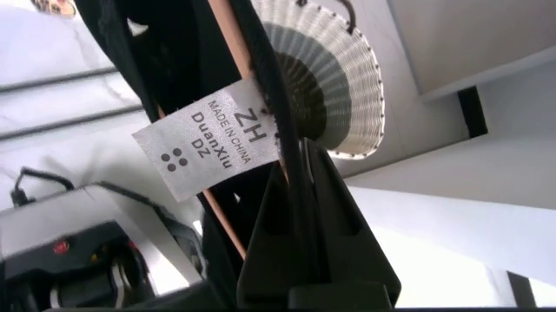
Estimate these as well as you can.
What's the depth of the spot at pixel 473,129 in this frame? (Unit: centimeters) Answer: about 124 cm
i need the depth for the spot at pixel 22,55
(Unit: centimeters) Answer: about 89 cm
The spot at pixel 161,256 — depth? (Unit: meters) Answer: about 0.72 m
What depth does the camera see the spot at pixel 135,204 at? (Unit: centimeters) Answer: about 72 cm
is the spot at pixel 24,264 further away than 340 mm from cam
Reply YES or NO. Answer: YES
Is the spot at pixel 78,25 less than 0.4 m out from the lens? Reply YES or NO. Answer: NO
